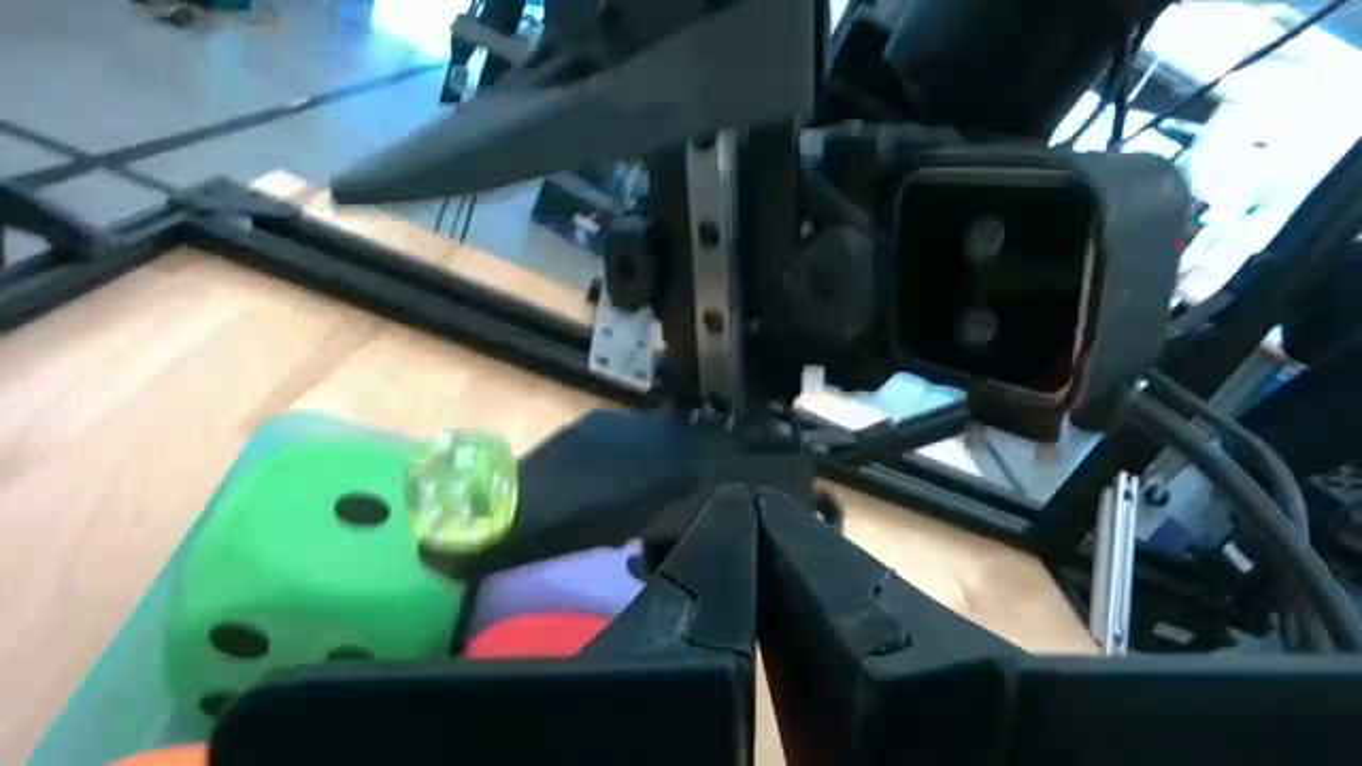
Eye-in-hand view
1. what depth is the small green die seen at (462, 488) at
It's about 105mm away.
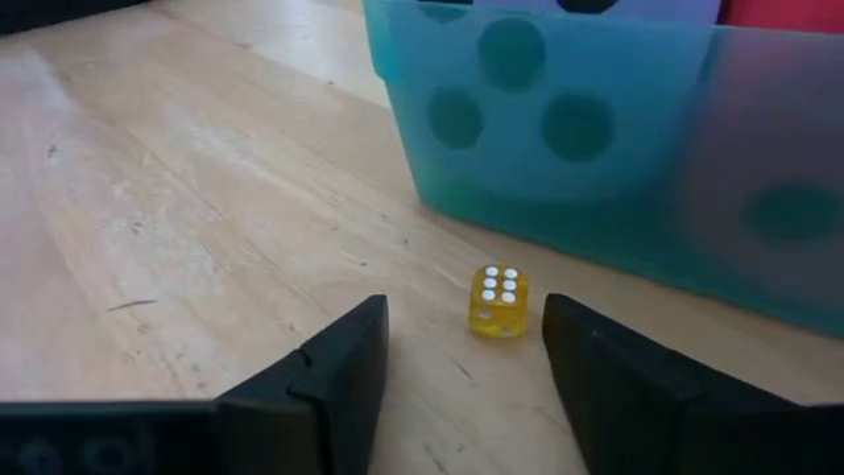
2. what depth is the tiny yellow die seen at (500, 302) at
It's about 101mm away.
